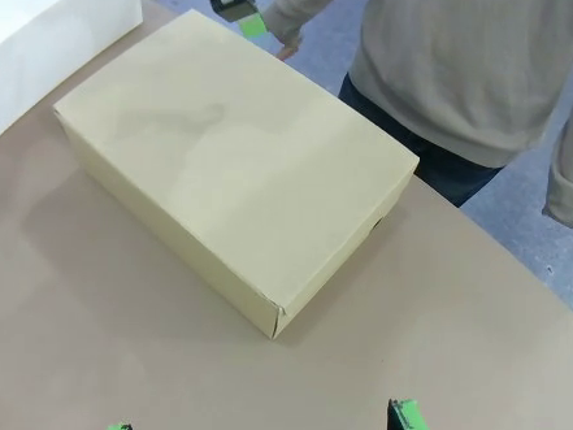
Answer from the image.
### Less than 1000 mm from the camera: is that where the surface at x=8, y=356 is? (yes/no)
yes

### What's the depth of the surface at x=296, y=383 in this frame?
It's about 473 mm away.

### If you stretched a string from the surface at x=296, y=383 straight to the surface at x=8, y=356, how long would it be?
I'd say 331 mm.

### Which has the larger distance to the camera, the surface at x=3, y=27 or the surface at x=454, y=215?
The surface at x=3, y=27 sits farther back.

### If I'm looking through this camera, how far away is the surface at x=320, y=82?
The surface at x=320, y=82 sits about 1957 mm away.

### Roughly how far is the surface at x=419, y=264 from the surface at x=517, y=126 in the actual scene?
~293 mm

